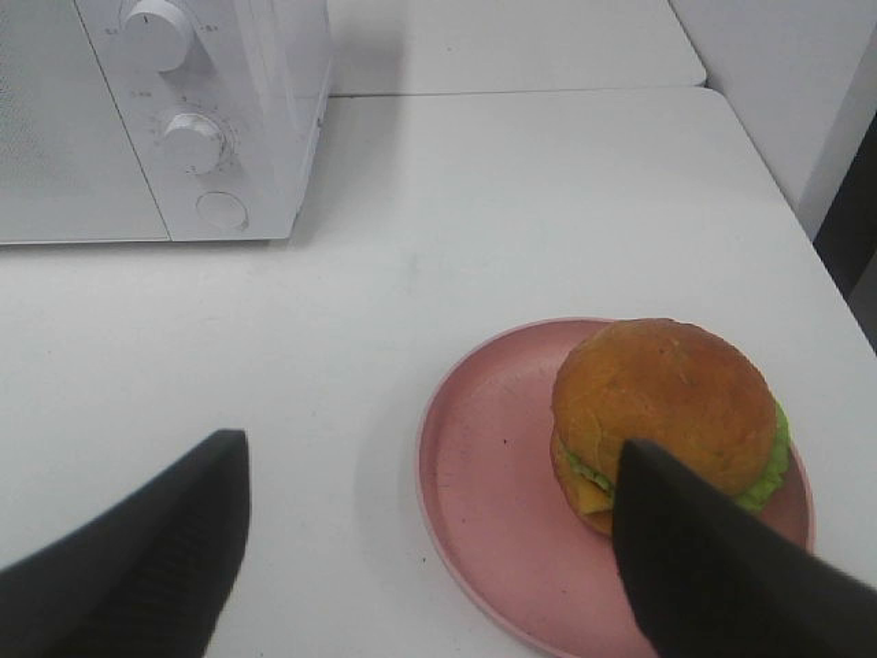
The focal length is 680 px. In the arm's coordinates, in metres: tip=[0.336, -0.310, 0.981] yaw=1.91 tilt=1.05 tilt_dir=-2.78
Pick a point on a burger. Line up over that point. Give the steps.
Burger: pixel (665, 398)
Spot straight below the gripper: below the image
Gap right in the image ≈ 0.094 m
Gap up in the image ≈ 0.099 m
Image right, in the arm's axes = (cos(yaw), sin(yaw)) = (cos(1.91), sin(1.91)) = (-0.333, 0.943)
Image up, in the arm's axes = (-sin(yaw), cos(yaw)) = (-0.943, -0.333)
Move = gap right · image right + gap up · image up = 0.094 · (-0.333, 0.943) + 0.099 · (-0.943, -0.333) = (-0.125, 0.056) m
Goal = tip + move = (0.336, -0.310) + (-0.125, 0.056) = (0.211, -0.254) m
Length of the move = √((-0.125)² + 0.056²) = 0.137 m
Lined up before moving (within 0.02 m)? 0.137 ≥ 0.02, so no
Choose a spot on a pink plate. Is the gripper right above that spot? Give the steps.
Pink plate: pixel (480, 468)
Spot straight below the gripper: below the image
Gap right in the image ≈ 0.021 m
Gap up in the image ≈ 0.123 m
Image right, in the arm's axes = (cos(yaw), sin(yaw)) = (cos(1.91), sin(1.91)) = (-0.333, 0.943)
Image up, in the arm's axes = (-sin(yaw), cos(yaw)) = (-0.943, -0.333)
Move = gap right · image right + gap up · image up = 0.021 · (-0.333, 0.943) + 0.123 · (-0.943, -0.333) = (-0.123, -0.021) m
Goal = tip + move = (0.336, -0.310) + (-0.123, -0.021) = (0.213, -0.331) m
Length of the move = √((-0.123)² + (-0.021)²) = 0.125 m
Lined up (within 0.02 m)? 0.125 ≥ 0.02, so no
